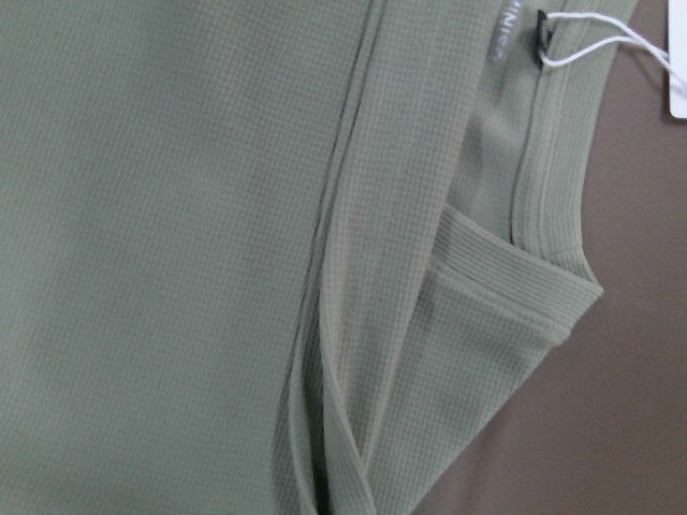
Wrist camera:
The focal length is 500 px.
Looking at this photo, what's the depth of the surface at [318, 178]? A rough figure will do. 7 in
Camera-to-surface at [334, 425] range? A rough figure will do. 7 in
From this vantage point, how far off is the surface at [429, 432]? A rough figure will do. 7 in
Depth estimate for the surface at [214, 108], please. A rough figure will do. 7 in
